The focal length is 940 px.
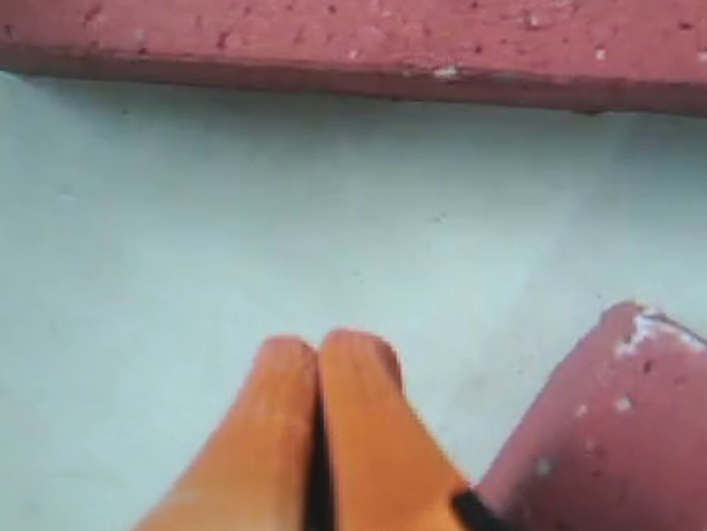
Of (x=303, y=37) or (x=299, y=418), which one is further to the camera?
(x=303, y=37)

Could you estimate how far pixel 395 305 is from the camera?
20.7cm

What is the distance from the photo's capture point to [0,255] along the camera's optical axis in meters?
0.222

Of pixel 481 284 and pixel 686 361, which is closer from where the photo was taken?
pixel 686 361

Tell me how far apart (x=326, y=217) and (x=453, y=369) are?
0.042 metres

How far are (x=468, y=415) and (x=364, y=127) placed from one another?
65 mm

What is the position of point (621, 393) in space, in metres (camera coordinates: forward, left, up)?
(0.151, -0.041, -0.019)

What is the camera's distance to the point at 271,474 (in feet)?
0.280

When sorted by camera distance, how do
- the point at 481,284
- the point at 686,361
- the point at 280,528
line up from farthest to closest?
the point at 481,284 > the point at 686,361 > the point at 280,528

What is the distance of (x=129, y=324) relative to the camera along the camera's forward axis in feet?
0.713

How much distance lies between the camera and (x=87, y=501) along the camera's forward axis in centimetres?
22.1

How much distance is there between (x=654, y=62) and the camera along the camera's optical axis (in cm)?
14.7

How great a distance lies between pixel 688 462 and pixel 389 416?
7.2cm

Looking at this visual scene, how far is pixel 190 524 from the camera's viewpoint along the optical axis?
77 millimetres

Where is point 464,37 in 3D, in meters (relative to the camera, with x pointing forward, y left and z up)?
(0.151, -0.018, 0.037)

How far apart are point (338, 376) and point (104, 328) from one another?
12.8 centimetres

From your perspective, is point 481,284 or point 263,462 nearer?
point 263,462

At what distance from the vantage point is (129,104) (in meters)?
0.215

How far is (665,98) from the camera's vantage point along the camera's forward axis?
0.536ft

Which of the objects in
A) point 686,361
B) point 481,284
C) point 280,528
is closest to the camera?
point 280,528

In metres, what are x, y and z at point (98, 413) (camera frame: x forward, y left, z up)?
(0.219, 0.058, -0.033)

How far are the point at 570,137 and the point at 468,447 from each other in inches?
2.70

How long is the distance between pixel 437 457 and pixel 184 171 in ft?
0.449
